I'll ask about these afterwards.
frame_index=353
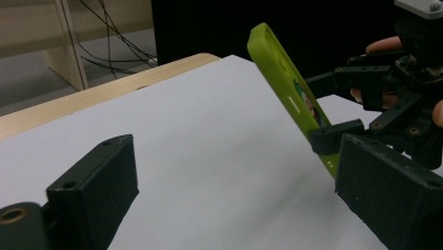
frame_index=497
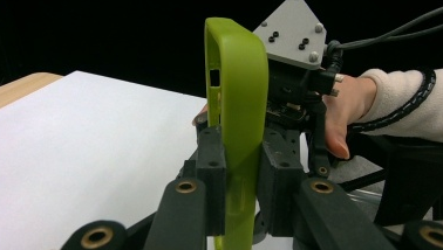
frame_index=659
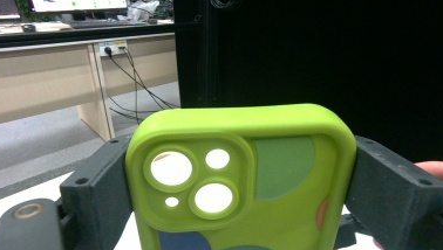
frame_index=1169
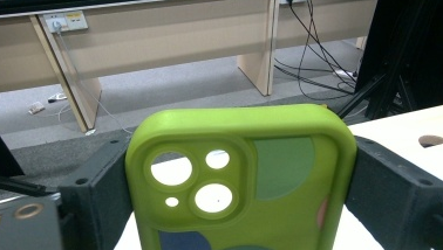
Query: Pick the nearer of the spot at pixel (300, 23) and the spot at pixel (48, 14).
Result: the spot at pixel (48, 14)
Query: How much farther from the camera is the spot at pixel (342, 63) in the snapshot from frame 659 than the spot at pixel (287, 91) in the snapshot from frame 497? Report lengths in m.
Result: 0.804 m
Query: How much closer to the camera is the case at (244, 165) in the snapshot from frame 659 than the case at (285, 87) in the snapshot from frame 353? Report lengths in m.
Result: 0.108 m
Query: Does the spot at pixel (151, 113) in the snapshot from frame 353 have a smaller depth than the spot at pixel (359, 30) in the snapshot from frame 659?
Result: yes
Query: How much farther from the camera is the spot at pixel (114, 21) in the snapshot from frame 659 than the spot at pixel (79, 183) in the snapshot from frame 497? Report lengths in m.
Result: 1.347 m
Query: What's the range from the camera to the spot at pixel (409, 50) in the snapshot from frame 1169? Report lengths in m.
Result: about 1.204 m
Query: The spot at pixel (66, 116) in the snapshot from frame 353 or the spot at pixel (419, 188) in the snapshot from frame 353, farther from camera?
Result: the spot at pixel (66, 116) in the snapshot from frame 353
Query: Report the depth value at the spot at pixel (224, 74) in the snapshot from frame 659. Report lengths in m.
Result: about 1.483 m
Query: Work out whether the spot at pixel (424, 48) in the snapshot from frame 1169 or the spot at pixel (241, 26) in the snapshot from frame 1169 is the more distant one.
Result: the spot at pixel (241, 26) in the snapshot from frame 1169
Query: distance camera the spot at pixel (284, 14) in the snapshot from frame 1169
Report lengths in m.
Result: about 1.501 m
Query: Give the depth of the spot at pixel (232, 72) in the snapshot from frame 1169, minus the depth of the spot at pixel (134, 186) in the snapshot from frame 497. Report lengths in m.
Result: 1.879 m
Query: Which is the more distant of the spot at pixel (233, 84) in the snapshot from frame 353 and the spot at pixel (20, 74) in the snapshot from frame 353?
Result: the spot at pixel (20, 74) in the snapshot from frame 353
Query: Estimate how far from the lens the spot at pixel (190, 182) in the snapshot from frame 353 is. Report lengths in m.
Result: about 0.301 m
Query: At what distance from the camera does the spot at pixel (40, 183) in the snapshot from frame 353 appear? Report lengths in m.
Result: about 0.278 m
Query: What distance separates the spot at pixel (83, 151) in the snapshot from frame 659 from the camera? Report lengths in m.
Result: about 1.683 m
